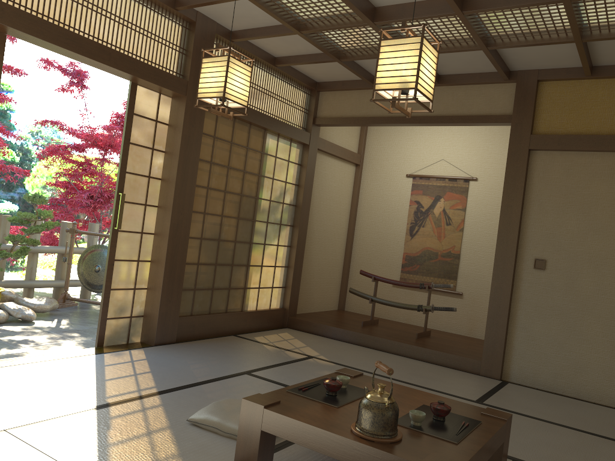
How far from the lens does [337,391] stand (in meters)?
2.78

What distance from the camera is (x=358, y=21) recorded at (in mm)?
4367

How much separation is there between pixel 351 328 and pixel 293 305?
0.78 metres

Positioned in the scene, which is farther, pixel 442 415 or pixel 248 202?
pixel 248 202

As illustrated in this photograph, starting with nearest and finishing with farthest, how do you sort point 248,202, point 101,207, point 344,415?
point 344,415, point 248,202, point 101,207

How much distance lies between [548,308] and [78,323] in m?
4.74

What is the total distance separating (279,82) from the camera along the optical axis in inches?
235

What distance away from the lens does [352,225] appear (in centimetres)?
758

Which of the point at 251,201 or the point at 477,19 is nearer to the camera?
the point at 477,19

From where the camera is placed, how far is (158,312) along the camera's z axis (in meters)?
4.71

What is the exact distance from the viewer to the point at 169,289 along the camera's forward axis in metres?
4.78

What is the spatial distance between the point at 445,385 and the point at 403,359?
33.0 inches

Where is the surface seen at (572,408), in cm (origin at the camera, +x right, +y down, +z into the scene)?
(217, 146, 437)

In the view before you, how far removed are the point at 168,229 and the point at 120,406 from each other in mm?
1907

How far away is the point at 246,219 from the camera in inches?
225

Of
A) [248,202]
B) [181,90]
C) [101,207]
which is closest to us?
[181,90]

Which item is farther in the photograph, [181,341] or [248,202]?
[248,202]

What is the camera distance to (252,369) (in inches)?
170

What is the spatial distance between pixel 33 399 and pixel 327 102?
4.58 meters

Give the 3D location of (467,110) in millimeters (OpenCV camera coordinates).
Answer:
(1654, -1238, 5504)

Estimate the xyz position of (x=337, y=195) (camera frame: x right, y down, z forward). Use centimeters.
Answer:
(41, -47, 727)

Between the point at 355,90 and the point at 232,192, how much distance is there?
1.97 meters

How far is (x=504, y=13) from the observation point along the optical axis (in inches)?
155
